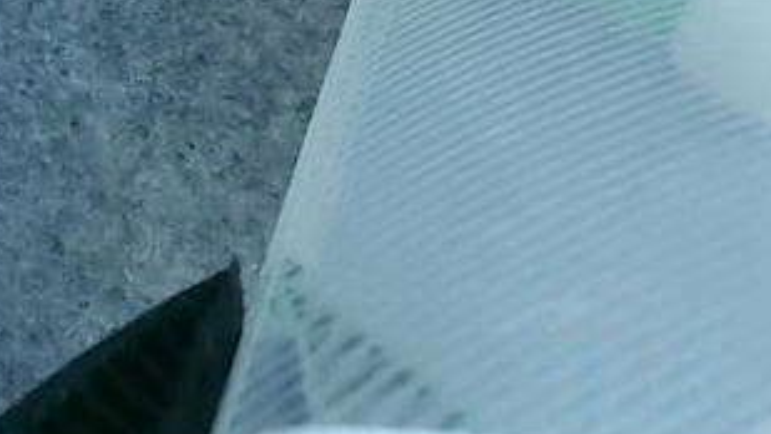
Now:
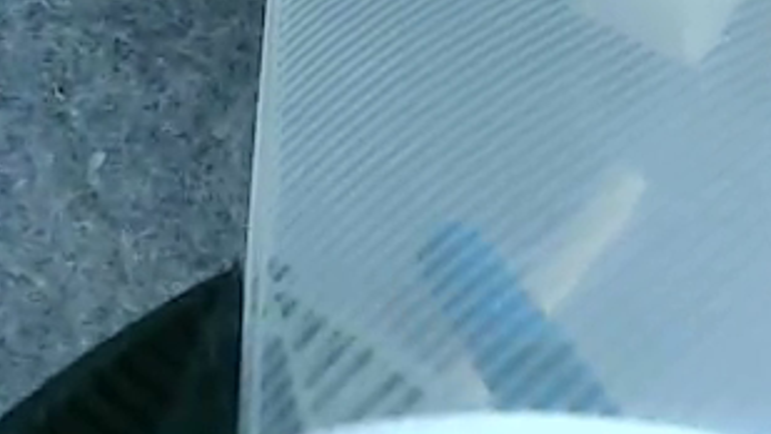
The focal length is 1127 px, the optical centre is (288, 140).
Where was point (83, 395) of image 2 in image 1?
on the gripper
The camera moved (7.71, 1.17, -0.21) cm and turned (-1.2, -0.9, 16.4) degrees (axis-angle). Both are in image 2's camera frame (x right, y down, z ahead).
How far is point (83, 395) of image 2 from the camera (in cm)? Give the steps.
Match in image 1: it moves with the camera, so can't triangulate
Estimated depth: about 11.0 cm
